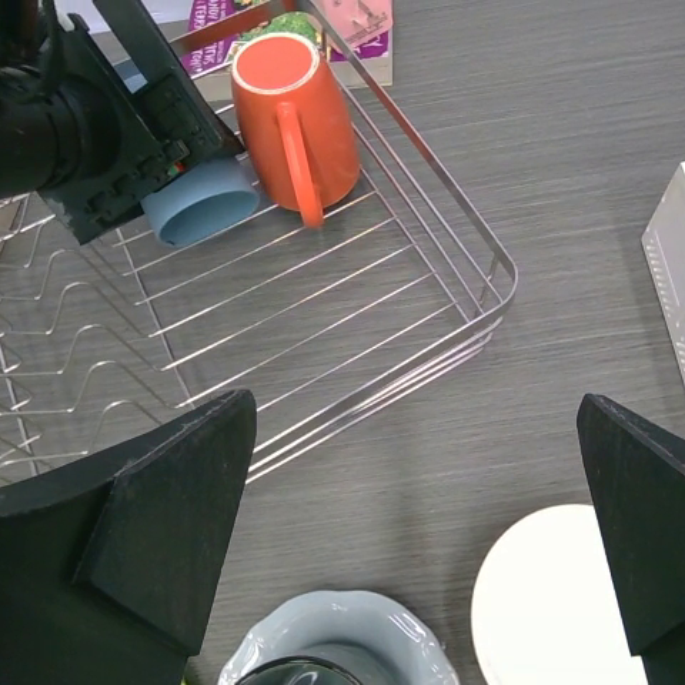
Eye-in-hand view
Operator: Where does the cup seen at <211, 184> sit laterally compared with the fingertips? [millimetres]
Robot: 139 millimetres left
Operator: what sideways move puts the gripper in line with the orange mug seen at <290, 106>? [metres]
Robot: 0.083 metres left
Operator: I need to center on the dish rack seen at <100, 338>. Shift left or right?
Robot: left
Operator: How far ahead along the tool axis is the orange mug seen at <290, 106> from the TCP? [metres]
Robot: 0.257 metres
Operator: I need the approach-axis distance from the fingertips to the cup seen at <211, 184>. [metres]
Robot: 0.233 metres
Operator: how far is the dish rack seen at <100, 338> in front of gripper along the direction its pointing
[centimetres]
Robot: 19.8 centimetres
